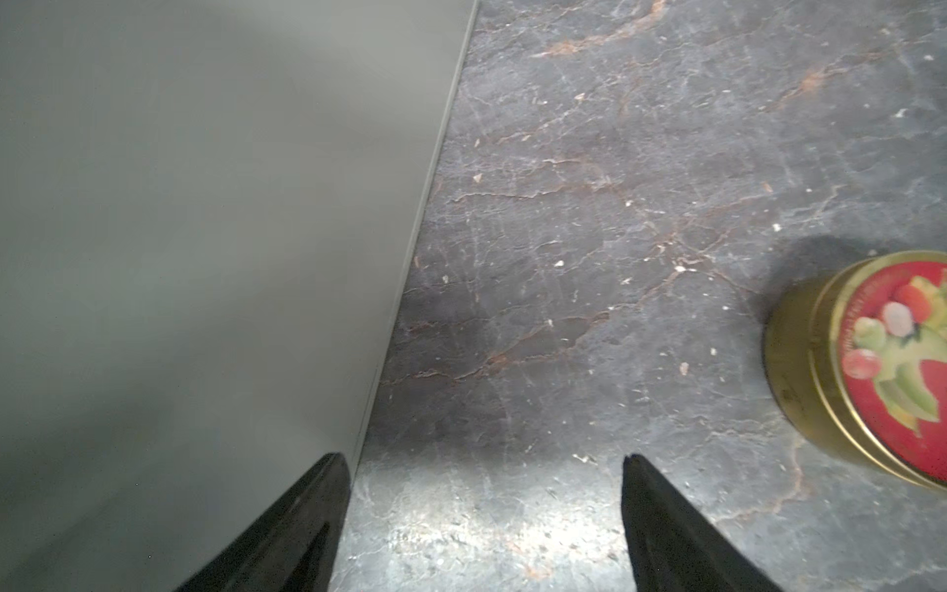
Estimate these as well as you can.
Test item: indicate whether the red lid at column 873, row 362 is located left or right of the gripper.
Right.
